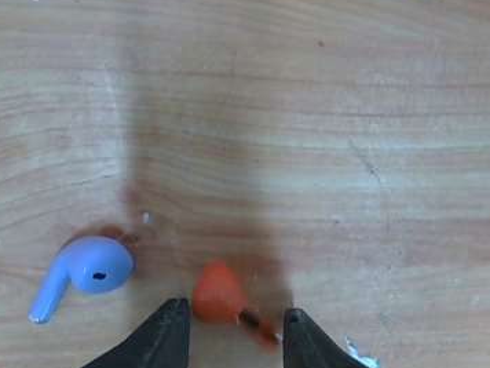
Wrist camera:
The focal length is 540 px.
Input: Give the depth of the tiny orange plastic earbud near [218, 294] relative to the camera.
Output: 14.8 cm
Input: Give the horizontal offset in the image from the fingertips to the tiny orange plastic earbud near [218, 294].
Output: Left by 0.4 cm
